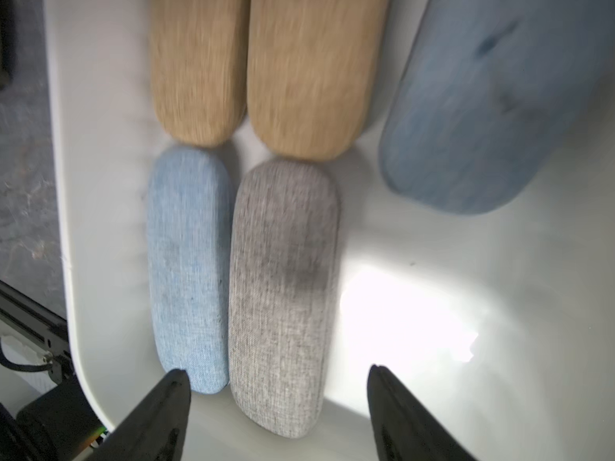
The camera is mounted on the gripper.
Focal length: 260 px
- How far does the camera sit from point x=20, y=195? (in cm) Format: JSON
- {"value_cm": 27.0}
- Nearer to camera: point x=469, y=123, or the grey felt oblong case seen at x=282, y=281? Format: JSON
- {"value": "point x=469, y=123"}
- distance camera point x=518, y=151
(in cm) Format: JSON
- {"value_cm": 10.9}
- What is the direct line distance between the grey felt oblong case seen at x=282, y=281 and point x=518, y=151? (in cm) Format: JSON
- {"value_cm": 11.2}
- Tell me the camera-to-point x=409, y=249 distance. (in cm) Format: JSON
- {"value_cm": 15.3}
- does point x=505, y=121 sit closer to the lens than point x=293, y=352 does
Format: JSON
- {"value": true}
